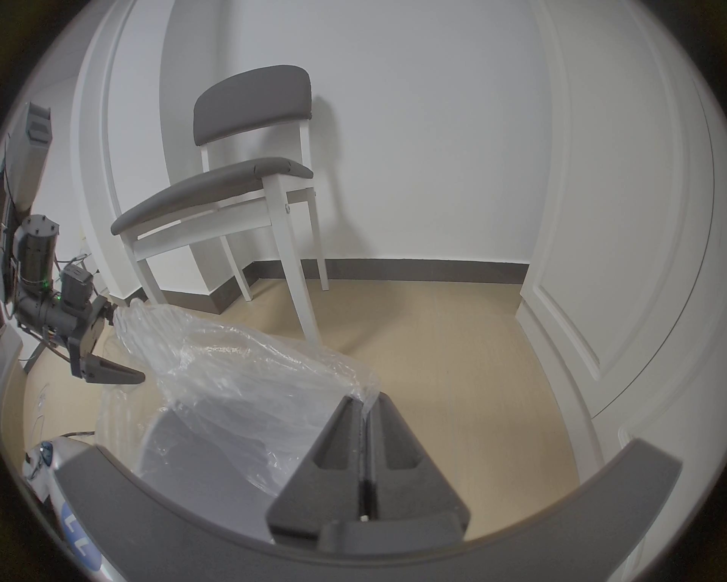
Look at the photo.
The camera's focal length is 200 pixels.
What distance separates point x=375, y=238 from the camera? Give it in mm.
712 mm
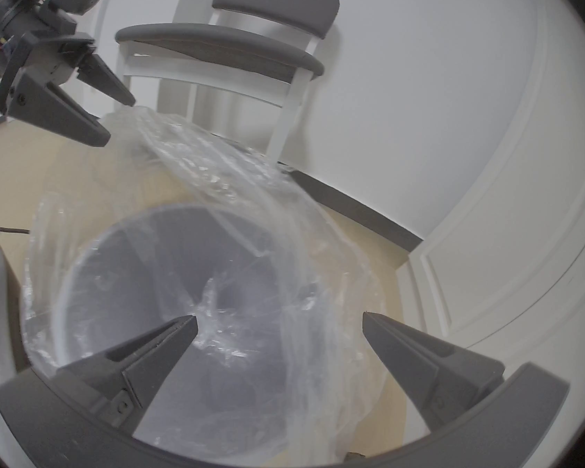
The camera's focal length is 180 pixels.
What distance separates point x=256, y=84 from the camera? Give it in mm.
226 mm
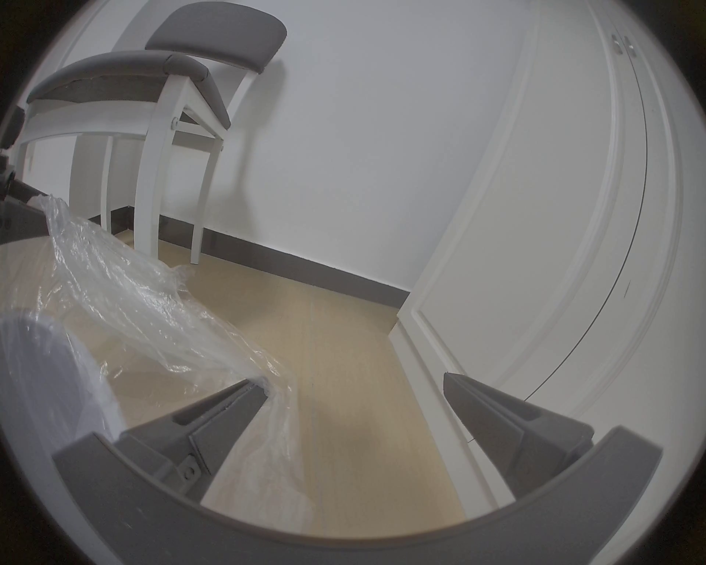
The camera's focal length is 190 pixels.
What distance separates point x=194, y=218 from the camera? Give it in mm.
511 mm
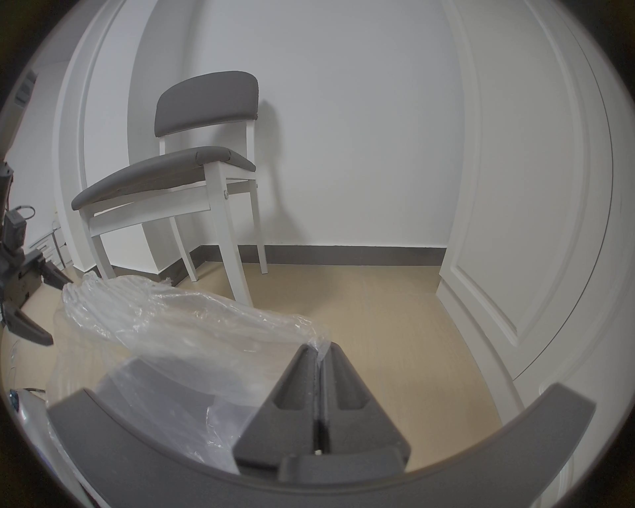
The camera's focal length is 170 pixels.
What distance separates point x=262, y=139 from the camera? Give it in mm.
563 mm
